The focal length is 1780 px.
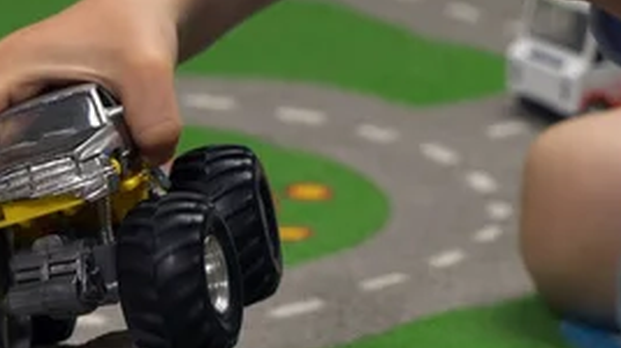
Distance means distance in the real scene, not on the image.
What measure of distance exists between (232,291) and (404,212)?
0.43 metres

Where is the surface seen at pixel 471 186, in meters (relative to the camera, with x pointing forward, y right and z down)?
(1.04, 0.09, 0.01)

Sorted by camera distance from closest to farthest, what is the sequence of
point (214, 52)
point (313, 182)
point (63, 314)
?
point (63, 314), point (313, 182), point (214, 52)

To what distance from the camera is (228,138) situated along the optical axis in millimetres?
1084

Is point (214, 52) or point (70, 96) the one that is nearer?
point (70, 96)

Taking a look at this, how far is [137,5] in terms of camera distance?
0.65 metres

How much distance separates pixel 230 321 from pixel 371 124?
58 centimetres

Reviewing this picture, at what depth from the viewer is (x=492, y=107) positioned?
3.87 ft

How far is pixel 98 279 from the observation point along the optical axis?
554mm

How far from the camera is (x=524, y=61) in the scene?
3.77 ft

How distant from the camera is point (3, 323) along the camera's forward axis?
1.84ft

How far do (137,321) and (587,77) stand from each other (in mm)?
636

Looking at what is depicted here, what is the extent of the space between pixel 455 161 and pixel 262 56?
23cm

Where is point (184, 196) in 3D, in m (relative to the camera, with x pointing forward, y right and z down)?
(0.55, -0.04, 0.01)

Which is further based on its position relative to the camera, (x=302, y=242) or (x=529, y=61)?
(x=529, y=61)

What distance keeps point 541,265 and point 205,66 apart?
1.36 ft

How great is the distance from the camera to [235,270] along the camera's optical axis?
1.85ft

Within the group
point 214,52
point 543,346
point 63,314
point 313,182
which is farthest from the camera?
point 214,52

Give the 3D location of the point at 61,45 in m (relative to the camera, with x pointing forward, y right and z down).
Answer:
(0.61, -0.08, -0.04)

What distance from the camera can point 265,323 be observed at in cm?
84

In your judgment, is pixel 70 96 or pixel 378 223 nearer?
pixel 70 96

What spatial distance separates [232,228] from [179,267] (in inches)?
2.7

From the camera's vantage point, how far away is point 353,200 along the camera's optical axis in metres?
1.00
